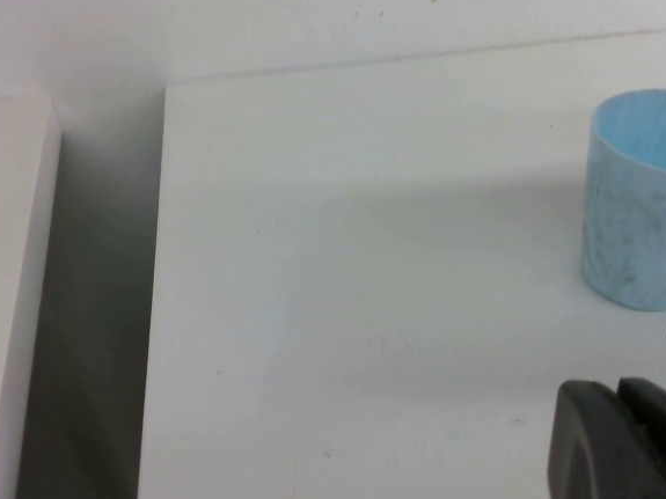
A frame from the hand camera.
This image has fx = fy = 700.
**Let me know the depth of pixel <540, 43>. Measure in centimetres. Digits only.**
60.8

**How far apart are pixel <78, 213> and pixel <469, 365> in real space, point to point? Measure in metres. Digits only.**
0.441

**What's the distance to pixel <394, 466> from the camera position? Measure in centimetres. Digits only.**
29.0

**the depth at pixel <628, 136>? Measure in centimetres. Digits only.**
35.3

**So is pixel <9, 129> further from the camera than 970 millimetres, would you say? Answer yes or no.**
no

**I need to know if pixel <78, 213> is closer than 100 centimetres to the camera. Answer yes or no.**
yes

